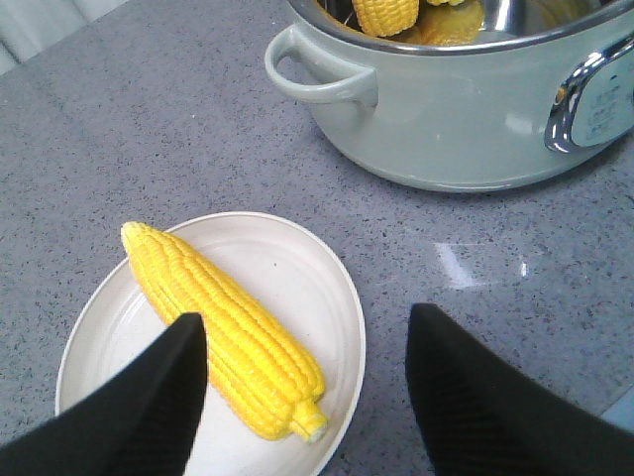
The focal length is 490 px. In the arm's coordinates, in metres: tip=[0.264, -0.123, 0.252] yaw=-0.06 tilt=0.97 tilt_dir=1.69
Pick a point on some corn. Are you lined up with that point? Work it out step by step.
Corn: pixel (269, 379)
Spot straight below the gripper: (382, 446)
Gap right in the image ≈ -0.053 m
Gap up in the image ≈ 0.028 m
Image right, in the arm's axes = (cos(yaw), sin(yaw)) = (cos(-0.06), sin(-0.06)) = (0.998, -0.060)
Image up, in the arm's axes = (-sin(yaw), cos(yaw)) = (0.060, 0.998)
Move = gap right * image right + gap up * image up = -0.053 * (0.998, -0.060) + 0.028 * (0.060, 0.998) = (-0.051, 0.031) m
New position = tip + move = (0.264, -0.123) + (-0.051, 0.031) = (0.213, -0.092) m
Distance to move = sqrt((-0.051)^2 + 0.031^2) = 0.060 m
Lined up (within 0.02 m)? 0.060 >= 0.02, so no
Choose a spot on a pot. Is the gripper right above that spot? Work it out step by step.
Pot: pixel (505, 109)
Spot straight below the gripper: (382, 446)
Gap right in the image ≈ 0.087 m
Gap up in the image ≈ 0.148 m
Image right, in the arm's axes = (cos(yaw), sin(yaw)) = (cos(-0.06), sin(-0.06)) = (0.998, -0.060)
Image up, in the arm's axes = (-sin(yaw), cos(yaw)) = (0.060, 0.998)
Move = gap right * image right + gap up * image up = 0.087 * (0.998, -0.060) + 0.148 * (0.060, 0.998) = (0.096, 0.142) m
New position = tip + move = (0.264, -0.123) + (0.096, 0.142) = (0.360, 0.019) m
Distance to move = sqrt(0.096^2 + 0.142^2) = 0.171 m
Lined up (within 0.02 m)? 0.171 >= 0.02, so no
